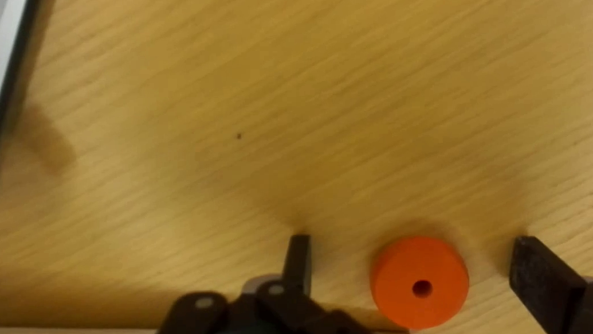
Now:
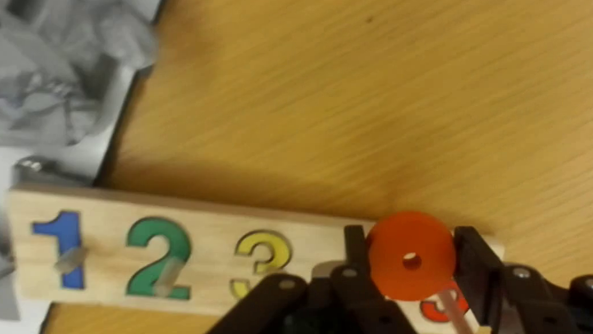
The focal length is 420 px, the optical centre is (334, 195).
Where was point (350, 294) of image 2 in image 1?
on the gripper
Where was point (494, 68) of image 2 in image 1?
[378, 189]
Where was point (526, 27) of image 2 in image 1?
[408, 146]
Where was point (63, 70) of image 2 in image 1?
out of view
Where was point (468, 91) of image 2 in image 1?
[352, 214]
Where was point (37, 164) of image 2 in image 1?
out of view
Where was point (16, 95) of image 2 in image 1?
out of view
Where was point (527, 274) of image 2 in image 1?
on the gripper
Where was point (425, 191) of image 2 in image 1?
hidden
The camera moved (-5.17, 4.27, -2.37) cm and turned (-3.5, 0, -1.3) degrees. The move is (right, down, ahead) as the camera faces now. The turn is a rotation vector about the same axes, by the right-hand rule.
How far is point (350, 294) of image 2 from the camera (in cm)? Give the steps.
Same point in image 1: it moves with the camera, so can't triangulate
Depth ≈ 11.5 cm
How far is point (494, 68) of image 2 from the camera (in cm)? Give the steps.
Same point in image 1: (378, 189)
Lens distortion: small
Corrected for the turn = (378, 189) rotated by (3.5, 0, 1.3) degrees = (379, 164)
Disparity in x = 379 - 494 = -115 px
Pixels from centre = 379 - 334 = 45 px
Depth = (focal length × move right - pixels from centre × move ahead) / disparity = (420 × (-5.17) - 45 × (-2.37)) / (-115) = (-2171.4 - (-106.65)) / (-115) = -2064.75 / (-115) = 18.0 cm
